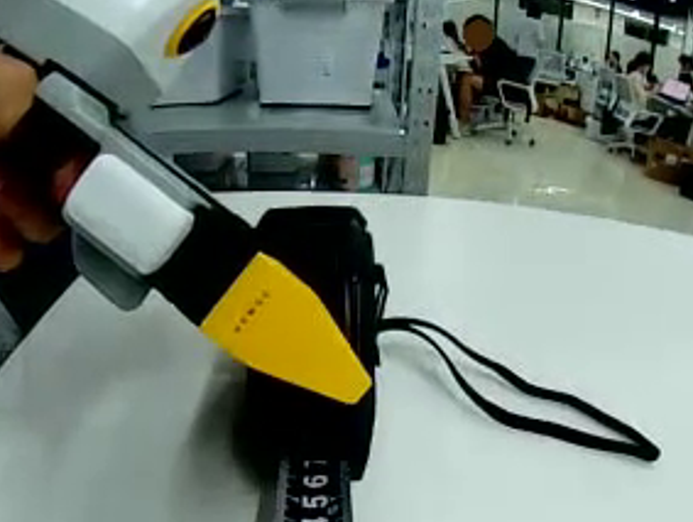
I want to know how far the surface at (253, 312) is from the camera. Use inches. about 5.5 inches
Please tell me the depth of the surface at (513, 319) as seen from the camera. Use inches. about 11.6 inches
How far from the camera would you say the surface at (513, 454) is (inches)? about 7.8 inches
i need the depth for the surface at (184, 339)
Use inches. about 10.3 inches
Checking: how far is the surface at (508, 324) from my camera right now (inches)? about 11.4 inches
Is the surface at (255, 101) farther from the camera than the surface at (628, 45)? True or false? false
